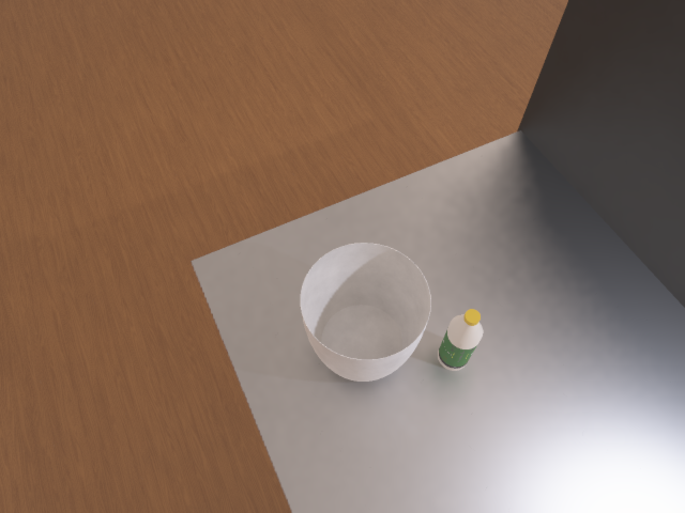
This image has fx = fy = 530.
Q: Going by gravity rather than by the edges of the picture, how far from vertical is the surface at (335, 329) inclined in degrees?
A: 90°.
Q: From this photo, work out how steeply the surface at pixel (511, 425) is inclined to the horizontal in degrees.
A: 0°.
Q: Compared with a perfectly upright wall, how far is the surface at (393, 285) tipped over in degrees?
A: 9°.
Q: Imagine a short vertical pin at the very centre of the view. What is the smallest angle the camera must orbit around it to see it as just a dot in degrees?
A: 31°.
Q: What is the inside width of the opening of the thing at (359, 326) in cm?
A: 25.2 cm.
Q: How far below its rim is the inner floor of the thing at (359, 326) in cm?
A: 22.2 cm.
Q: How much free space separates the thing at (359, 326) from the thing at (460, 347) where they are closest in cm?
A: 5.0 cm.
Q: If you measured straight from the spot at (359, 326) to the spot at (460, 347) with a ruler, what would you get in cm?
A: 26.0 cm.
